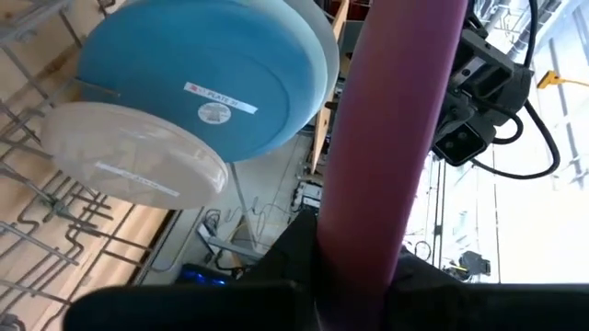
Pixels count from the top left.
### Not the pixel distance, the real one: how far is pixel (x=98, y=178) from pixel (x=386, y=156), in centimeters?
My estimate is 32.9 cm.

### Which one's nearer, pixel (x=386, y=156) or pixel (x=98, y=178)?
Closer: pixel (x=386, y=156)

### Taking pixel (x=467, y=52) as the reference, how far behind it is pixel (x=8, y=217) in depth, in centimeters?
Around 5.9 cm, I think.

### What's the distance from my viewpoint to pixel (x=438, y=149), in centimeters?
Around 33.0 cm.

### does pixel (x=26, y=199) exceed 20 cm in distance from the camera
yep

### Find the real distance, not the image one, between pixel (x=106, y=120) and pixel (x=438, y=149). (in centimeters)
Somewhere around 33.2 cm.

